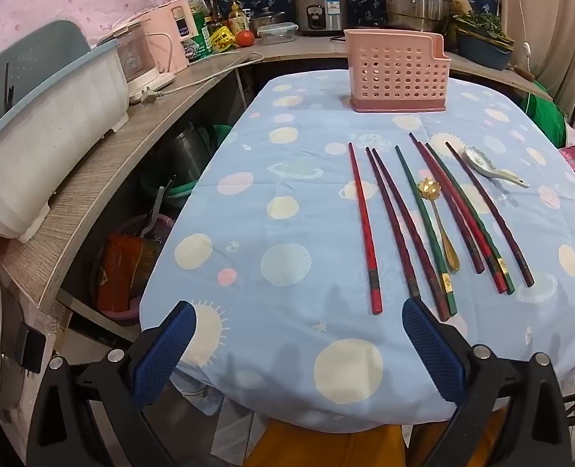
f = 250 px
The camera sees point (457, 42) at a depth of 55.5 cm.
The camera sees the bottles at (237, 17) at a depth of 79.8 cm.
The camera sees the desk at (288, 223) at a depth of 26.5 cm.
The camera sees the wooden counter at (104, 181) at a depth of 27.3 cm.
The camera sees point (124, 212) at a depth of 62.5 cm.
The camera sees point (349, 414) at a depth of 15.1 cm.
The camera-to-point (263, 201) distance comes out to 29.1 cm.
